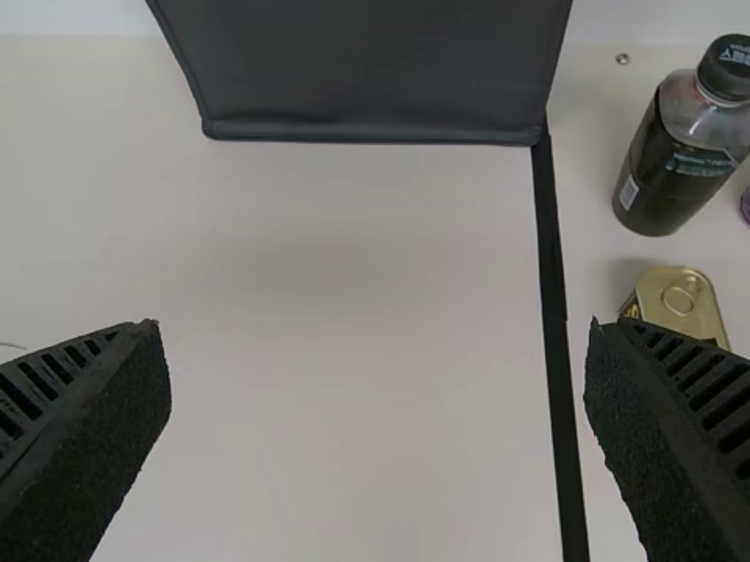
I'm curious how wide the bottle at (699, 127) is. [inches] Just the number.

2.8

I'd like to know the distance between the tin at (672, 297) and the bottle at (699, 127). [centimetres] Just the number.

11.6

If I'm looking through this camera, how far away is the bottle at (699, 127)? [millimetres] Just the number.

395

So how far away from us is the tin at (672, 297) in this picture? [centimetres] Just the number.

43.2

